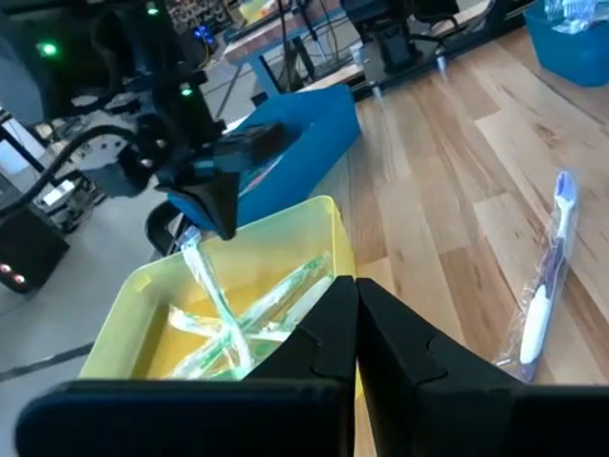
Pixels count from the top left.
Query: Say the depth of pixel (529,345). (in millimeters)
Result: 260mm
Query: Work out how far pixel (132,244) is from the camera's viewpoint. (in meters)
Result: 2.873m
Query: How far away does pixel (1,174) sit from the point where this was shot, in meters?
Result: 3.456m
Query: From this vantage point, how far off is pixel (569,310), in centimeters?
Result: 26.9cm
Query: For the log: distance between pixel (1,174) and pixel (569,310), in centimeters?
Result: 419.7cm
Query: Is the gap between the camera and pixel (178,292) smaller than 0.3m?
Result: no
